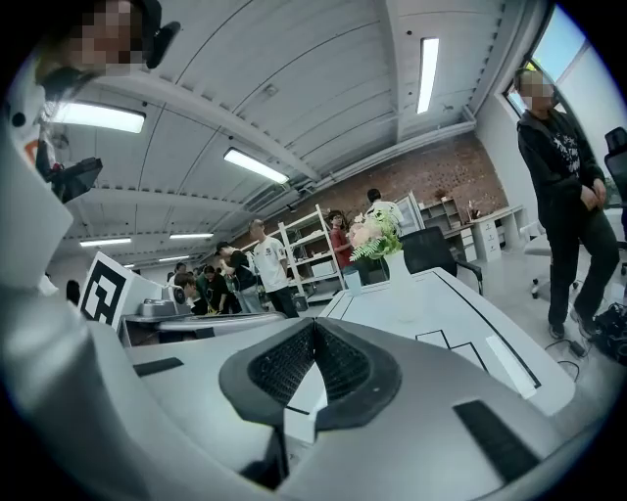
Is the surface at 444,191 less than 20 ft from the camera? Yep.
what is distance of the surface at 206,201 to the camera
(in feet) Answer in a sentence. I'd say 8.7 ft.
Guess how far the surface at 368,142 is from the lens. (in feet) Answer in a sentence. It's about 8.2 ft away.
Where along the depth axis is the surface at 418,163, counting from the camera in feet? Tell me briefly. Looks like 7.8 ft.
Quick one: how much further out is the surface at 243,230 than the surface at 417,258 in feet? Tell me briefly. About 11.5 ft further away.
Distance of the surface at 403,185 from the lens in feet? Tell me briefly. Estimated at 8.5 ft.
